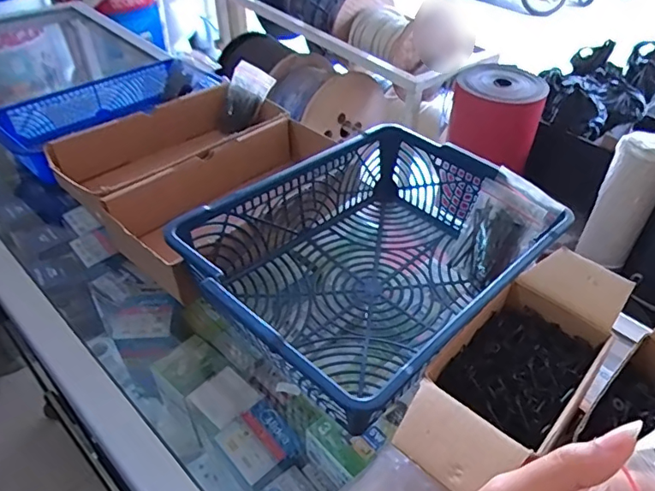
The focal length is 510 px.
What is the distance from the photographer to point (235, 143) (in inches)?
23.50

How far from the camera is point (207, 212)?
0.442 metres

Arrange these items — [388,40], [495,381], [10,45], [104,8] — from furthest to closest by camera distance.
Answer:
[388,40] → [104,8] → [10,45] → [495,381]

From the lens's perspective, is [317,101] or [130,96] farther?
[317,101]

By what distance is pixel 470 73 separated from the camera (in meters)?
1.450

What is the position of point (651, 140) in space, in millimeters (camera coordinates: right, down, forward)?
(690, -224, 1049)

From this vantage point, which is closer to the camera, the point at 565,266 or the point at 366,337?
the point at 565,266

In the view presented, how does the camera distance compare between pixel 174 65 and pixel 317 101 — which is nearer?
pixel 174 65

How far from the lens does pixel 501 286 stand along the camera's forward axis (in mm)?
384

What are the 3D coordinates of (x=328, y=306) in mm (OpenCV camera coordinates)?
(2, 57, 477)

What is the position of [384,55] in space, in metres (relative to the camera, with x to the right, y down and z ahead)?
(0.184, -0.609, 1.647)

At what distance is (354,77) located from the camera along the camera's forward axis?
157.8cm

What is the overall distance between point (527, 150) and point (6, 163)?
128.7 cm

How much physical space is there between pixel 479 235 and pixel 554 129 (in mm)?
1206

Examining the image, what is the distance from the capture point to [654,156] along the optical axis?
100.1 cm

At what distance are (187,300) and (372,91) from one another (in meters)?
1.356

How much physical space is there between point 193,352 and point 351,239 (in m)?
0.224

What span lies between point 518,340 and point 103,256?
565 mm

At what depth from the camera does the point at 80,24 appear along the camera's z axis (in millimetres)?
1305

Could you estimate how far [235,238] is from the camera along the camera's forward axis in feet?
1.575

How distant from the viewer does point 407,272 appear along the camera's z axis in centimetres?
51.4

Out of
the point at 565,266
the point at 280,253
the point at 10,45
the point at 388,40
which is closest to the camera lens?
the point at 565,266

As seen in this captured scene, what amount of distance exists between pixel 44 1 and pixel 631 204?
1.604m
